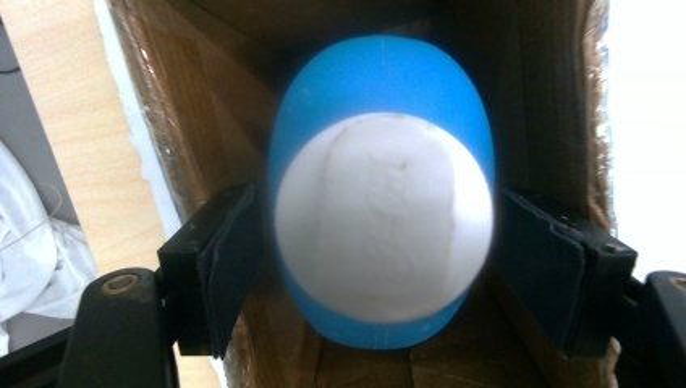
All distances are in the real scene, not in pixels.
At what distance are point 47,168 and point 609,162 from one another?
4.188 feet

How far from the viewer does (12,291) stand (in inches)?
40.20

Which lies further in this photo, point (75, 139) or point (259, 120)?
point (75, 139)

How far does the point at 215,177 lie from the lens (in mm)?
90

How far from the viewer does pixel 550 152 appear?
89 millimetres

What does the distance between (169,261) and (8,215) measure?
4.145ft

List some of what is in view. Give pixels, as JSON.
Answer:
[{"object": "blue-and-white egg", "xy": [384, 235]}]

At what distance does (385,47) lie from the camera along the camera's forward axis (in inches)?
2.84

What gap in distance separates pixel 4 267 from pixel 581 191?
54.39 inches

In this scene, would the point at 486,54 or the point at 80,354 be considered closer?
the point at 80,354

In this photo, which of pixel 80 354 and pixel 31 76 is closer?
pixel 80 354

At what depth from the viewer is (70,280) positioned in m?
1.010

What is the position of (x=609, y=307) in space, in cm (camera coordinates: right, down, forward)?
(4.7, 2.0, 6.2)

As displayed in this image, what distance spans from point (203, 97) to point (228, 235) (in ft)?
0.160

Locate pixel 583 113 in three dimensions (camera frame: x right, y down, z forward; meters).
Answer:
(0.051, -0.017, 0.074)

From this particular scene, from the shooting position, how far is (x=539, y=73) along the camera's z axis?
8.8 centimetres

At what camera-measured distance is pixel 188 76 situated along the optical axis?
9.5 cm

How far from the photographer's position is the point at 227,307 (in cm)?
7.3
